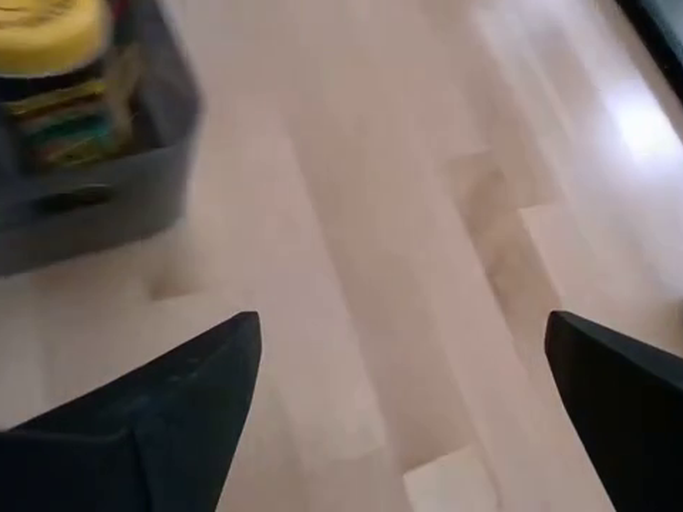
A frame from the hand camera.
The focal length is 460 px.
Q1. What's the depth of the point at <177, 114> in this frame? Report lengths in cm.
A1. From the viewpoint of this photo, the point at <177, 114> is 18.1 cm away.

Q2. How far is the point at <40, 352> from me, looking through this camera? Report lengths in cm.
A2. The camera sees the point at <40, 352> at a depth of 21.1 cm.

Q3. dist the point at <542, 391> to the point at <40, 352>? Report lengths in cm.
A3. A string stretched from the point at <542, 391> to the point at <40, 352> would measure 26.0 cm.

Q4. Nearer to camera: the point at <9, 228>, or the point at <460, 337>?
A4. The nearer to the camera, of the point at <9, 228> and the point at <460, 337>, is the point at <9, 228>.

